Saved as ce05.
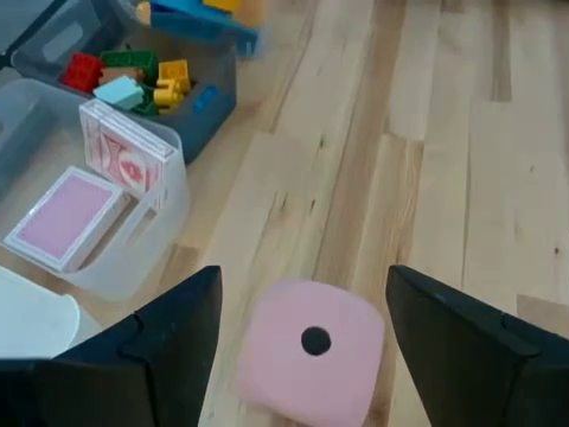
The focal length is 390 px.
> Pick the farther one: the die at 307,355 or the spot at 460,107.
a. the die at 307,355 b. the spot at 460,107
b.
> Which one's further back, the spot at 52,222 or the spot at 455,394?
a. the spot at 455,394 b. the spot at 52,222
b.
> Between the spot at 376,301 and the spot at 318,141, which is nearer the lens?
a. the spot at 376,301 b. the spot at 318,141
a.
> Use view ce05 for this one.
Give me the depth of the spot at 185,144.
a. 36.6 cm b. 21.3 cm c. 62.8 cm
a.
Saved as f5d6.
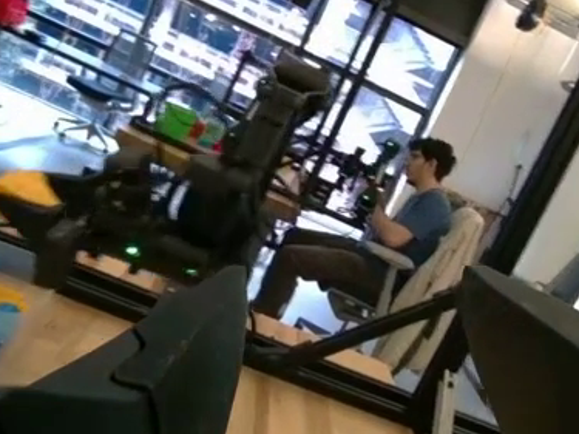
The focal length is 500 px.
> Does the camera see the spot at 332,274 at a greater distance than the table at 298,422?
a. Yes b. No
a.
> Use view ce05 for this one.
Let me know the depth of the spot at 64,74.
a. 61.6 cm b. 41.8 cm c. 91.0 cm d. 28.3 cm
b.
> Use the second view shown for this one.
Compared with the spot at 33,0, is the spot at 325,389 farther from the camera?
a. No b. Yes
a.
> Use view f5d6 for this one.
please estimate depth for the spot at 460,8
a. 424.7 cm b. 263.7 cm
a.
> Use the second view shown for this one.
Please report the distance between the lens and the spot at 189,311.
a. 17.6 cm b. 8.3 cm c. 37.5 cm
b.
